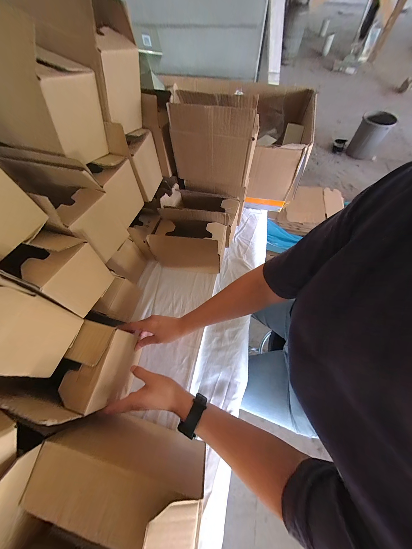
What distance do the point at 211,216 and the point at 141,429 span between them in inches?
18.37

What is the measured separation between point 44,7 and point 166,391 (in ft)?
1.92

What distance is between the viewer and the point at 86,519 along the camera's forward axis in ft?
0.73

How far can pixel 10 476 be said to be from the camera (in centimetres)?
21.4

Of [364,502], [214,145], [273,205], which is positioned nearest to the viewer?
[364,502]

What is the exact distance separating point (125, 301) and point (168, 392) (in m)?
0.23

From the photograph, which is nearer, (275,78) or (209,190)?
(209,190)

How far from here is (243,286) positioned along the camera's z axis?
14.56 inches

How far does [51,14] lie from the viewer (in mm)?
246

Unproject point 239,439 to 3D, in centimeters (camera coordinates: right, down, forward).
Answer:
(5.2, 25.8, 28.7)

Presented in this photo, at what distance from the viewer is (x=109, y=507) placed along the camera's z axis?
226mm

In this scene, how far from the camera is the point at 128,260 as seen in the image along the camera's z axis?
0.48 metres

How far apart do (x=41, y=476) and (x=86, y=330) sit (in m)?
0.19

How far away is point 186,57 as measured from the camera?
34.11 inches

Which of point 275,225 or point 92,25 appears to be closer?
point 92,25

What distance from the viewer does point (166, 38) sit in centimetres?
78.5

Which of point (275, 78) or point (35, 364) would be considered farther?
point (275, 78)

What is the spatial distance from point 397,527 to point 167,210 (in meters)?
0.52

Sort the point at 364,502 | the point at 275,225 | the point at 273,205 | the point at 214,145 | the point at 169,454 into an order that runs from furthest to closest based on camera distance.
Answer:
the point at 275,225
the point at 273,205
the point at 214,145
the point at 169,454
the point at 364,502

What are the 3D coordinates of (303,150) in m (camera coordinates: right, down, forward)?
(0.247, -0.314, 0.466)

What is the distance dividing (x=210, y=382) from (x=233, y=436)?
149 millimetres

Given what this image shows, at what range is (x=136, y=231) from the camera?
44.6 cm

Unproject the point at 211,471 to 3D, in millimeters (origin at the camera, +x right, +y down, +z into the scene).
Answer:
(11, 388, 362)
